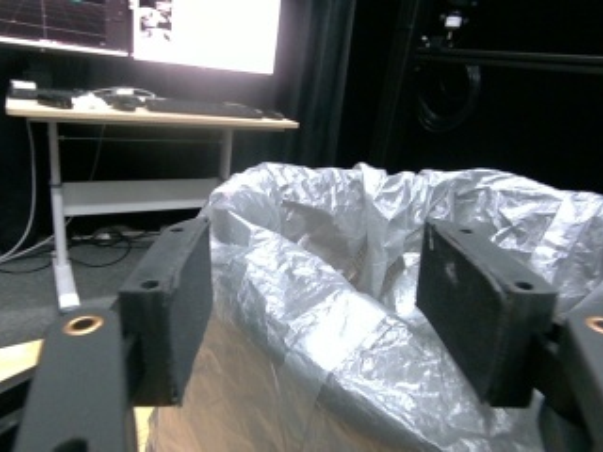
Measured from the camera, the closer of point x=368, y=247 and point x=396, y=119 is point x=368, y=247.
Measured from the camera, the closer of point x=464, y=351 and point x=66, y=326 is point x=66, y=326.
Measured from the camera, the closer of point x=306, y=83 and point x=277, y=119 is point x=277, y=119.
